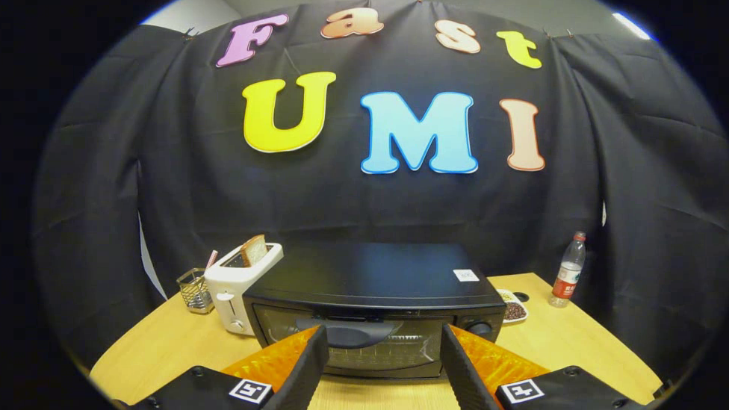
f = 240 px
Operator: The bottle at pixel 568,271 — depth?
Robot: Around 39.0 centimetres.
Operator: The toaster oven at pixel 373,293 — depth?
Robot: Around 25.7 centimetres.
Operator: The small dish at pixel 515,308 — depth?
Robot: Around 38.9 centimetres.
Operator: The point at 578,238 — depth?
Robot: Around 39.8 centimetres.
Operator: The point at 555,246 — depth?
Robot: Around 67.5 centimetres.
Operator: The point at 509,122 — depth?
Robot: Around 70.2 centimetres.
